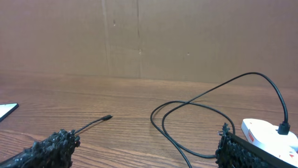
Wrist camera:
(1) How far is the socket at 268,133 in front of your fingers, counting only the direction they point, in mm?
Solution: Around 140 mm forward.
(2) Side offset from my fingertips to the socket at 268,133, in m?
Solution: Just about 0.218 m right.
